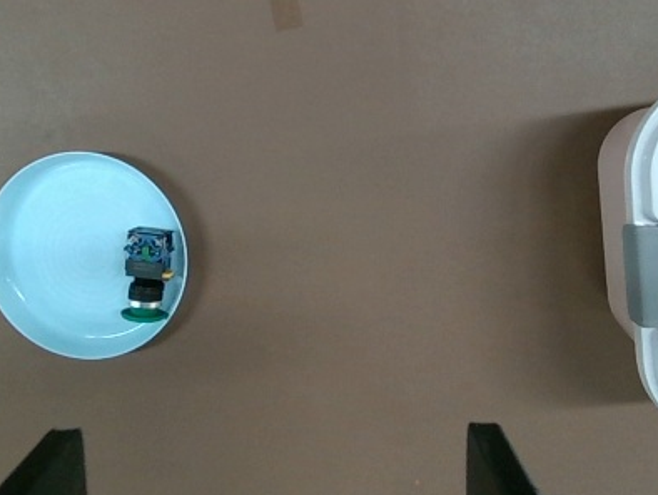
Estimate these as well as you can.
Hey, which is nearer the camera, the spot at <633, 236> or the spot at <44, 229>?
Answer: spot at <633, 236>
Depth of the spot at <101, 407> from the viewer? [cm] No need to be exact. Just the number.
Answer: 61
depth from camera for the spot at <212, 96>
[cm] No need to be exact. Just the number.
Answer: 55
